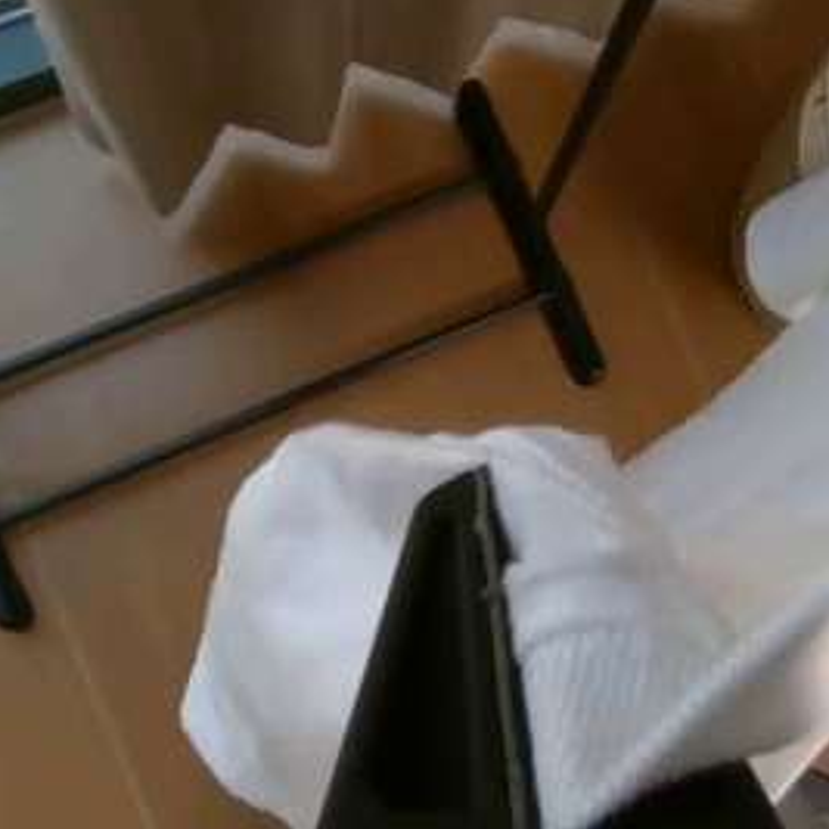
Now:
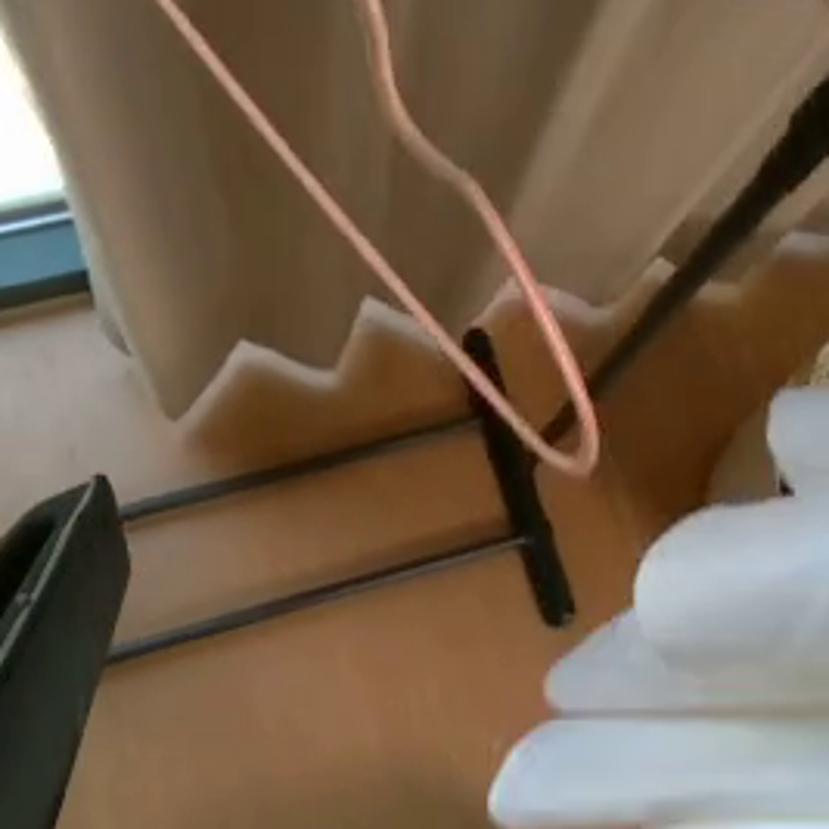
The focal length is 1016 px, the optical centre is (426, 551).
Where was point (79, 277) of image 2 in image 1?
[47, 78]
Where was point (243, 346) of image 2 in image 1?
[230, 131]
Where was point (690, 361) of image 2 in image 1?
[702, 88]
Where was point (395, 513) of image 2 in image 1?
[408, 287]
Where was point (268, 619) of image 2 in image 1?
[292, 409]
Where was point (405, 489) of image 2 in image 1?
[414, 261]
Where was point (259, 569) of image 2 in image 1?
[276, 361]
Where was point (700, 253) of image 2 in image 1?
out of view
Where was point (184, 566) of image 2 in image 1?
[201, 367]
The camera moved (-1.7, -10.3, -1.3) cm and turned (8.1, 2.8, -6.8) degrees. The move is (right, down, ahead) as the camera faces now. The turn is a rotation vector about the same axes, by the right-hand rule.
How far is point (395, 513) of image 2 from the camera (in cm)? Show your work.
Same point in image 1: (408, 287)
Lens distortion: small
Without the rotation = (408, 287) rotated by (-8.1, -2.8, 6.8) degrees = (382, 432)
Parallax in y = 432 − 513 = -81 px
Pixels from centre = 432 − 551 = -119 px
Depth = (focal length × move down − pixels from centre × move ahead) / parallax = (1016 × (-10.3) − (-119) × (-1.3)) / (-81) = (-10464.8 − 154.7) / (-81) = -10619.5 / (-81) = 131.1 cm
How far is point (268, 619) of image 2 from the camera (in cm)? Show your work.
Same point in image 1: (292, 409)
Lens distortion: small
Without the rotation = (292, 409) rotated by (-8.1, -2.8, 6.8) degrees = (252, 535)
Parallax in y = 535 − 619 = -84 px
Pixels from centre = 535 − 551 = -16 px
Depth = (focal length × move down − pixels from centre × move ahead) / parallax = (1016 × (-10.3) − (-16) × (-1.3)) / (-84) = (-10464.8 − 20.8) / (-84) = -10485.6 / (-84) = 124.8 cm
